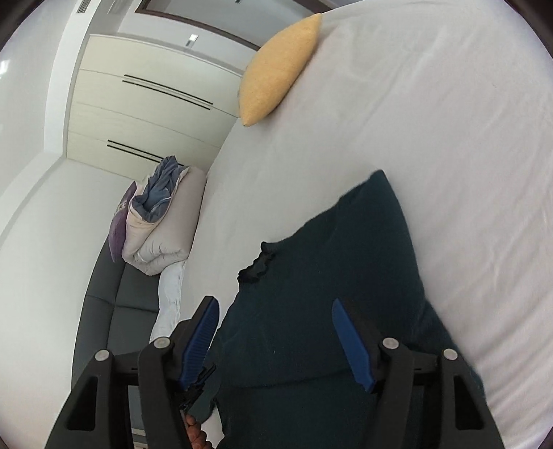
Estimate the camera's range to the yellow cushion near 277,70. (Unit: millimeters) Tell me briefly.
541 millimetres from the camera.

need distance the garment near 328,272 to the spot at pixel 204,58
(Unit: millimeters) Tell me briefly.
Somewhere around 2331 millimetres.

quick check: the garment near 328,272 or the spot at pixel 134,216 closer to cam? Tell me briefly.
That's the garment near 328,272.

Checking: how far is the spot at pixel 356,197 from my camera right now in millimeters? Tell me briefly.
Somewhere near 225 millimetres.

Is it the case that the bed near 436,153 lies farther from the camera than the spot at pixel 91,238?
No.

